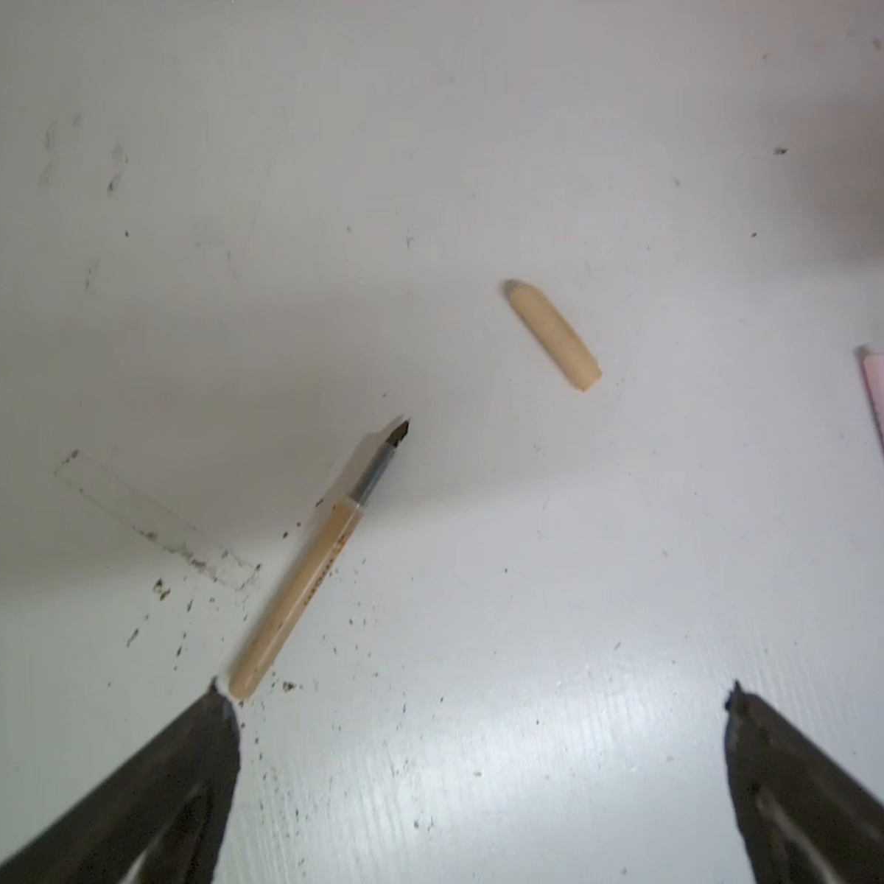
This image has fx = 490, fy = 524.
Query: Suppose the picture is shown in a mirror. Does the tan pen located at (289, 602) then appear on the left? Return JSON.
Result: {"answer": "no"}
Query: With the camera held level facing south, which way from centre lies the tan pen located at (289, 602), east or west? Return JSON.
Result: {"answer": "east"}
